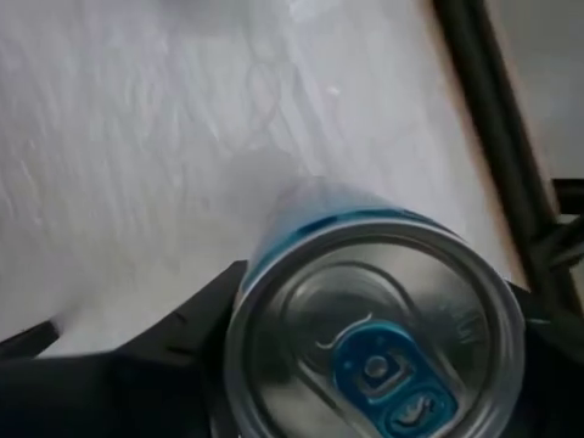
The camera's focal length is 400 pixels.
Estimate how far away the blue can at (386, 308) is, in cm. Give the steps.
Physical size ≈ 5.6 cm
Edges: (235, 308), (518, 308)
Size in pixels = 518 − 235 = 283 px
Distance from the camera = focal length × physical size ÷ size in pixels = 400 × 5.6 ÷ 283 = 7.9 cm
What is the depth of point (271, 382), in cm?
7.6
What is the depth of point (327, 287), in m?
0.077
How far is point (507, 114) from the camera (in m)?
0.231
